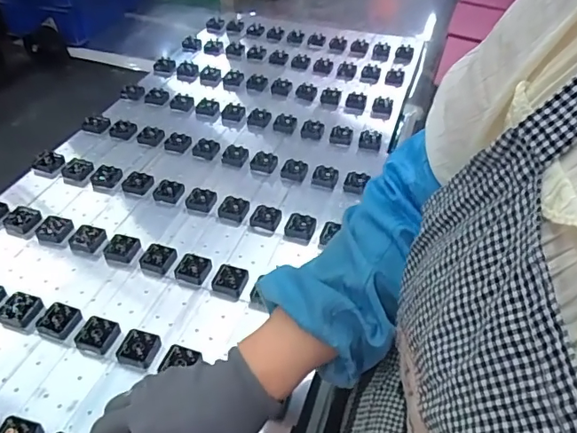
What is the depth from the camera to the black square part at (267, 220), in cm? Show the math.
Edges: (251, 214), (279, 222)
Actual size across the view: about 4.0 cm
Size in the image = sqrt((279 - 251)^2 + (222 - 214)^2) = 29 px
Focal length: about 490 px
Distance = focal length * actual size / size in the image = 490 * 4.0 / 29 = 67.6 cm
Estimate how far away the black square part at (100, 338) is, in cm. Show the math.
Edges: (108, 319), (86, 350)
Actual size across the view: about 4.0 cm
Size in the image = sqrt((108 - 86)^2 + (350 - 319)^2) = 38 px
Distance = focal length * actual size / size in the image = 490 * 4.0 / 38 = 51.6 cm
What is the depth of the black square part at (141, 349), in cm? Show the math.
Edges: (121, 344), (156, 353)
Actual size across the view: about 3.9 cm
Size in the image = sqrt((156 - 121)^2 + (353 - 344)^2) = 36 px
Distance = focal length * actual size / size in the image = 490 * 3.9 / 36 = 53.1 cm
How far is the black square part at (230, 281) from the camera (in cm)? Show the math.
Edges: (214, 275), (244, 287)
Actual size across the view: about 3.8 cm
Size in the image = sqrt((244 - 214)^2 + (287 - 275)^2) = 32 px
Distance = focal length * actual size / size in the image = 490 * 3.8 / 32 = 58.2 cm
